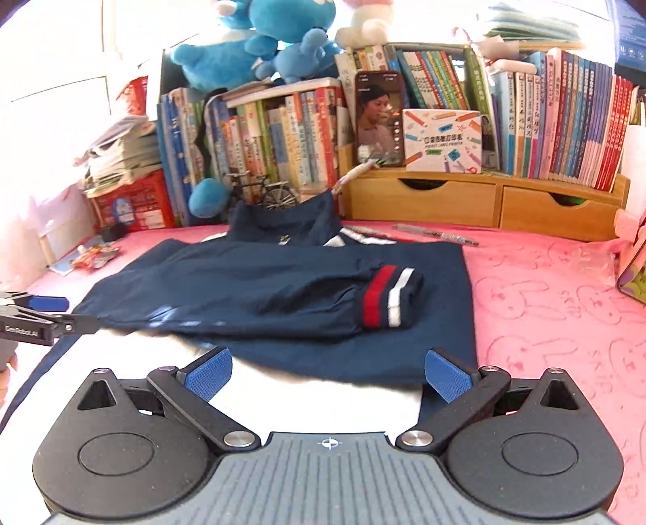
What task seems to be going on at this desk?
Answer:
A garment laid out on the desk appears to be being folded.
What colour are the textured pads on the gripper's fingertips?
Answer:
Blue
Need depth of the spot at (577,222) from the camera.
Answer:
35.1 cm
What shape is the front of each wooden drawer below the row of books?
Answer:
Each drawer front is rectangular.
What distance is the navy jacket at (283,283) from the camera at?
Answer:
30.0 cm
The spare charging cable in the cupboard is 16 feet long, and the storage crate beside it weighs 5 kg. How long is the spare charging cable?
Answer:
The spare charging cable is 16 feet long.
